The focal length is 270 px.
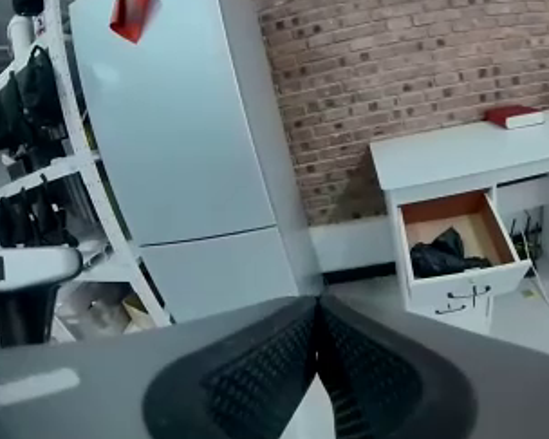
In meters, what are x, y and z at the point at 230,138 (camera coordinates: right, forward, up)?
(-0.122, 0.710, 0.212)

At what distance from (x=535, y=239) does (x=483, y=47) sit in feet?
3.465

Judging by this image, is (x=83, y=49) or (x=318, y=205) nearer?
(x=83, y=49)

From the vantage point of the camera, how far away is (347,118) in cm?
117.3

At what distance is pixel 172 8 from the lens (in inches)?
23.04

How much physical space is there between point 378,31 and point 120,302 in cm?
180.2

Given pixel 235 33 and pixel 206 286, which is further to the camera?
pixel 206 286

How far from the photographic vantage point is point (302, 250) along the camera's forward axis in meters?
1.116

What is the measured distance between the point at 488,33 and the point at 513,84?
10.99 inches

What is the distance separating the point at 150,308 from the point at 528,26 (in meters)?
2.075

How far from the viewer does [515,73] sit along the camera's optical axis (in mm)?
858

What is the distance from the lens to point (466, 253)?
27.82 inches

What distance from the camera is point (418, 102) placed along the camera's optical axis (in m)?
1.056

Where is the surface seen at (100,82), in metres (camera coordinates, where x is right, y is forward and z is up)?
(-0.549, 0.719, 0.389)

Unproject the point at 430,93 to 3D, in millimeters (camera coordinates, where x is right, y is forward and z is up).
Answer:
(704, 1021, 563)

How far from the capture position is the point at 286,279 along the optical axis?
87.4cm

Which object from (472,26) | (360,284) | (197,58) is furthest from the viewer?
(360,284)

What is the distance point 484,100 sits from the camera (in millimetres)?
962

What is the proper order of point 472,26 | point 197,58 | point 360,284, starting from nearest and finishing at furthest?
point 197,58 → point 472,26 → point 360,284

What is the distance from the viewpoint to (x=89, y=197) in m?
1.753

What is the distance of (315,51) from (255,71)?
0.414m

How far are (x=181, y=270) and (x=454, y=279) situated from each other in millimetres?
827

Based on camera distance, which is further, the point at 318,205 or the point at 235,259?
the point at 318,205
